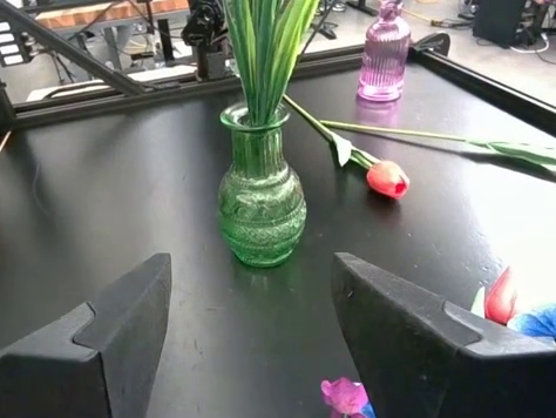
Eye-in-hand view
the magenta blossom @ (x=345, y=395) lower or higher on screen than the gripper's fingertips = Lower.
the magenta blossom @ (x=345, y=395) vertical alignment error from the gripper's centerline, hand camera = Down by 106 mm.
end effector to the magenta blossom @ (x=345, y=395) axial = 55 mm.
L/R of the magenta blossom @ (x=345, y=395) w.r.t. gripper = Right.
